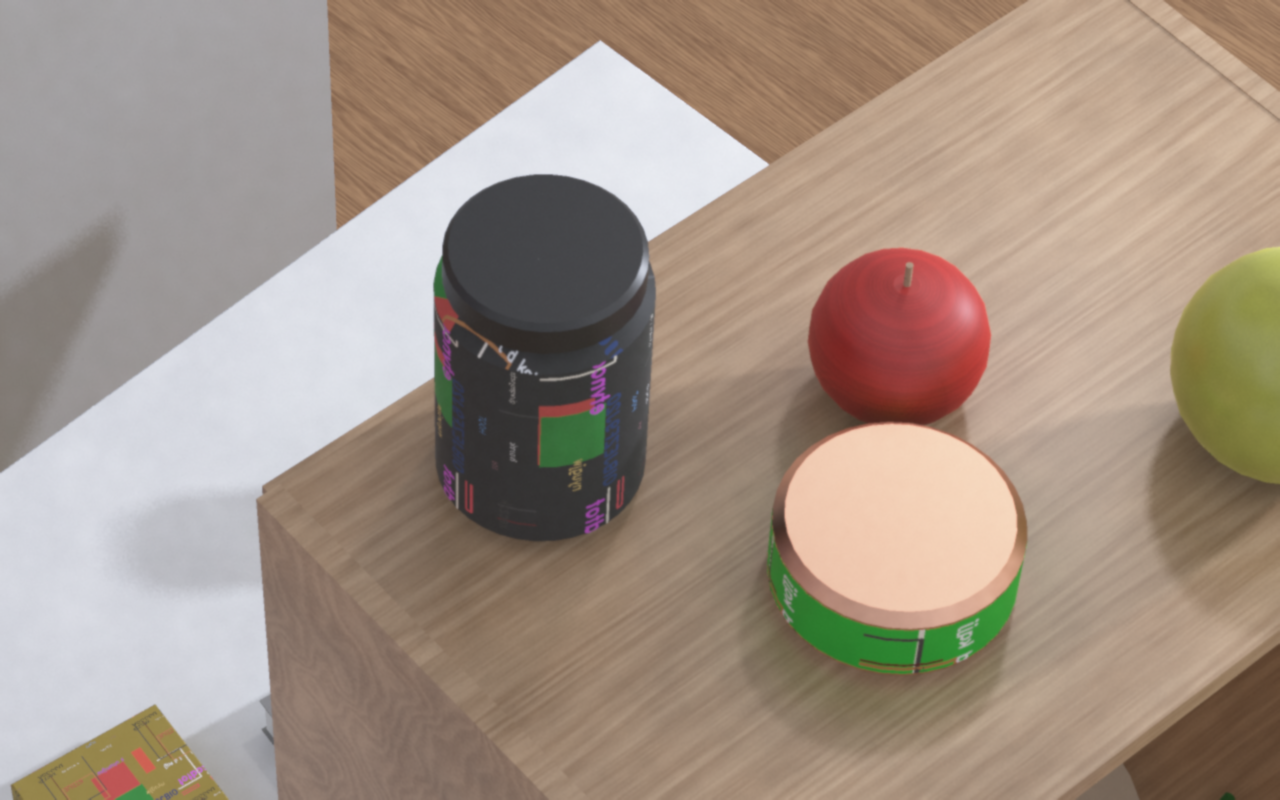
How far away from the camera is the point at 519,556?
4.186 ft

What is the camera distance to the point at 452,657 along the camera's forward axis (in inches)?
49.19

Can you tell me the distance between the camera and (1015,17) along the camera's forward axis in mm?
1441

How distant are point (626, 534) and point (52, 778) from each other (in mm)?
582

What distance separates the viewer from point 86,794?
177.6 cm

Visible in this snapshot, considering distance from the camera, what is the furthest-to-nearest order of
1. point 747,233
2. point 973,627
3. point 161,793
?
1. point 161,793
2. point 747,233
3. point 973,627

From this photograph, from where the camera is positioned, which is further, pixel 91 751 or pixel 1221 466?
pixel 91 751

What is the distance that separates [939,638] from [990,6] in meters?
2.19

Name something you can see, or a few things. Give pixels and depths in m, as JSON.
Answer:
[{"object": "jar", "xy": [542, 357], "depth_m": 1.201}]

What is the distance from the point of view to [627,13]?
132.02 inches

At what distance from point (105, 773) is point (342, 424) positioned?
0.25 m

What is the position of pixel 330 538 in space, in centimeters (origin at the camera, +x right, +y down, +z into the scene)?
(-10.5, 4.7, 127.7)

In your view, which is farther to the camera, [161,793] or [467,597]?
[161,793]

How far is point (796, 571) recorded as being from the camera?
1236 millimetres

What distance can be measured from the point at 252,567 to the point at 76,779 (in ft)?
0.53

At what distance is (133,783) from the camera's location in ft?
5.84

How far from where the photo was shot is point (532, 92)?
209.5 cm

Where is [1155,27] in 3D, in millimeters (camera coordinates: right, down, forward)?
(197, -142, 1440)
